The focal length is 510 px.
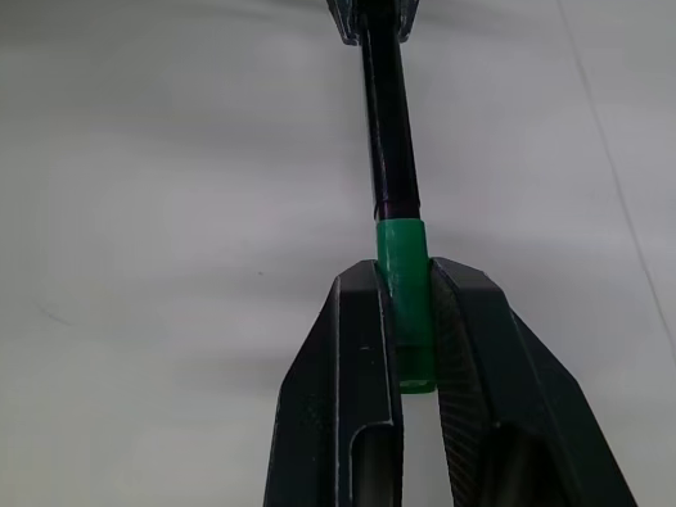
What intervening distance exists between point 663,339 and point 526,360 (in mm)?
245

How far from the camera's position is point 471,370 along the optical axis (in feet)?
0.22

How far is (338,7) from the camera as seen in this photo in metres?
0.13

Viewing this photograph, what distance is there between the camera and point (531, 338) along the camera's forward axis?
0.07 metres

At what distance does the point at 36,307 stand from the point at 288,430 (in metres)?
0.15

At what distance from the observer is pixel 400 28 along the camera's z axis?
0.13 meters

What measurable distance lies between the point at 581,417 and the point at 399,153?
0.210 feet

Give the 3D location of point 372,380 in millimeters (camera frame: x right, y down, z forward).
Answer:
(4, 16, 64)

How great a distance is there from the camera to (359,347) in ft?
0.23

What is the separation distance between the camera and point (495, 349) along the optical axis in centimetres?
6.7

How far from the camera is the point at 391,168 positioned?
0.350 ft

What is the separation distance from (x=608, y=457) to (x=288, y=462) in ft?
0.12

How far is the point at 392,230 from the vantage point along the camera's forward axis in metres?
0.10

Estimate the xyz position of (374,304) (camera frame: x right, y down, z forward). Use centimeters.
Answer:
(0.5, 0.8, 7.6)

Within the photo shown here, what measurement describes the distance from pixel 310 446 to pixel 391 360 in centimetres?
1.6

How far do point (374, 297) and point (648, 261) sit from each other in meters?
0.26

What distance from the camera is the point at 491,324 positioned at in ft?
0.23

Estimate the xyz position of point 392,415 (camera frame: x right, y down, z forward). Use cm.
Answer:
(0.7, 1.9, 6.1)
